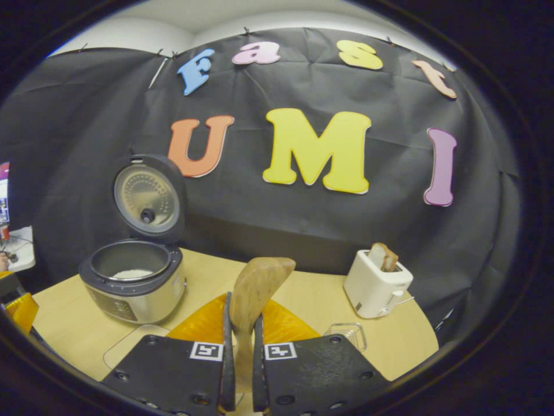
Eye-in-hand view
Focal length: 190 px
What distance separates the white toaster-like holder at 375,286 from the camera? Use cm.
39.0 centimeters or so.

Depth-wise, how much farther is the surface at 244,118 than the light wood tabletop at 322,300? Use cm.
Depth difference is 14.0 centimeters.

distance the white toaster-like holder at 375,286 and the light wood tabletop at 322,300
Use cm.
Best guess: 18.3 centimeters.

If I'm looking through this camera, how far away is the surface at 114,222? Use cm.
Approximately 74.2 centimeters.

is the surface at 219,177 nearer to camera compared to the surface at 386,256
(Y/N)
N

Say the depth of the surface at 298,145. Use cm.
60.4 centimeters from the camera.

